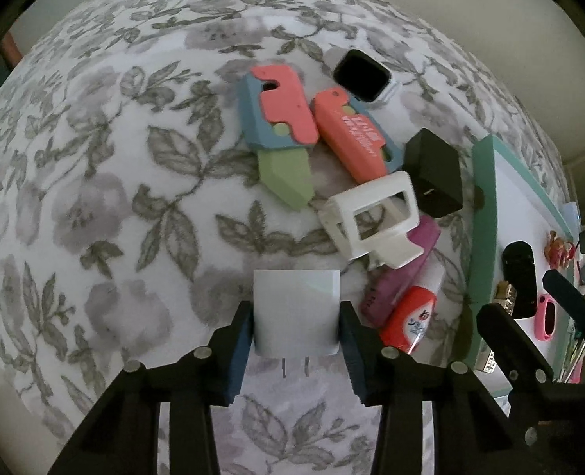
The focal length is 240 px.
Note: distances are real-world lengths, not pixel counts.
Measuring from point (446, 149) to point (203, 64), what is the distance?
0.200 metres

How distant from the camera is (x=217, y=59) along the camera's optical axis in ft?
0.502

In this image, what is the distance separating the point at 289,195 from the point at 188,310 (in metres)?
0.086

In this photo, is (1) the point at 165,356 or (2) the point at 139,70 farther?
(2) the point at 139,70

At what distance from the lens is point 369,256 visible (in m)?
0.142

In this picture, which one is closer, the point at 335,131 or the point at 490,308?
the point at 490,308

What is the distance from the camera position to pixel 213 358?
0.245 ft

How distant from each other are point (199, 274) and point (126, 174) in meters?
0.085

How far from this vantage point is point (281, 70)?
0.444ft

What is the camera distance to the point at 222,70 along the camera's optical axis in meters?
0.151

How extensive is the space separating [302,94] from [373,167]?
0.066 m

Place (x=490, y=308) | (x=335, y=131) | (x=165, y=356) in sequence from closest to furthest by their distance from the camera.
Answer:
(x=490, y=308) < (x=165, y=356) < (x=335, y=131)

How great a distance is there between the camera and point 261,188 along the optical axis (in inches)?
5.49

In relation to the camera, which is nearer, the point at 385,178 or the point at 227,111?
the point at 385,178

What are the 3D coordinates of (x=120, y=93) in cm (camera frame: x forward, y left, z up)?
(13.5, 14.3, 12.3)

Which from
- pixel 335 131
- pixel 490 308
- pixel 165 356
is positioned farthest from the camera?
pixel 335 131

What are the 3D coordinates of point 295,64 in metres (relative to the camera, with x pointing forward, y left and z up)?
(0.163, -0.002, 0.145)

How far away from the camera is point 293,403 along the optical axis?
0.393 feet

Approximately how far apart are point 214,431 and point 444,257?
200mm

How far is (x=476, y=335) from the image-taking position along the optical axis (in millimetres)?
120

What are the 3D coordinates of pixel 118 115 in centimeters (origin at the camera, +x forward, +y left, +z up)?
(13.2, 13.4, 9.7)

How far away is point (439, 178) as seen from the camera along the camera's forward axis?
0.130m

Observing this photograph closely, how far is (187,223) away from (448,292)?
18.5 centimetres
